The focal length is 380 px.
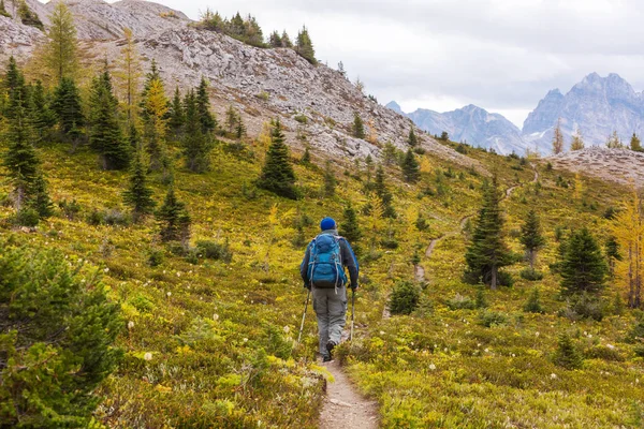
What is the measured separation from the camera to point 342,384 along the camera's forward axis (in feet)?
24.6

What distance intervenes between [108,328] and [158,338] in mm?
3818

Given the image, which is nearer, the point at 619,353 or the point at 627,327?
the point at 619,353

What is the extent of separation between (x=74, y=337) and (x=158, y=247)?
19.2 m

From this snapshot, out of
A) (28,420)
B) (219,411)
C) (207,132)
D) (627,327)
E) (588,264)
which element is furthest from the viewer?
(207,132)

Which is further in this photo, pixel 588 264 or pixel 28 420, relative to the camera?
pixel 588 264

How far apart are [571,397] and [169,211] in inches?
857

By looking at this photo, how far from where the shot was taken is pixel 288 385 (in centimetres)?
573

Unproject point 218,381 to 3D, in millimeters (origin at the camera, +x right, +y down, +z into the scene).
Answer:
(-1392, 2243, 5082)

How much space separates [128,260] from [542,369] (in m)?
15.1

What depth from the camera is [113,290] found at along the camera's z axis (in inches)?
341

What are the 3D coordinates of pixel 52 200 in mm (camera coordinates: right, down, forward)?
(-18090, -971, 25344)

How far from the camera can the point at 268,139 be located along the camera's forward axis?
56719 millimetres

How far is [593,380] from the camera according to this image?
886 centimetres

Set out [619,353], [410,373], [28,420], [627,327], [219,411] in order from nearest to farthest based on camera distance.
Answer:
[28,420] < [219,411] < [410,373] < [619,353] < [627,327]

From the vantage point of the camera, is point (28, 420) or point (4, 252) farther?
point (4, 252)

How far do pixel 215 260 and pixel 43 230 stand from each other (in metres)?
9.00

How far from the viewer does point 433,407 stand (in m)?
5.77

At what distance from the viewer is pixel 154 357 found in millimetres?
5637

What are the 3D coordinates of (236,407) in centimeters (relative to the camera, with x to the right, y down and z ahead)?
(-102, 230, 452)

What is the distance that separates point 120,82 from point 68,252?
244 ft

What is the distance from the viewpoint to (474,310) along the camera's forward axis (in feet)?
64.7

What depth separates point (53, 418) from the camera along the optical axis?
2.13 meters
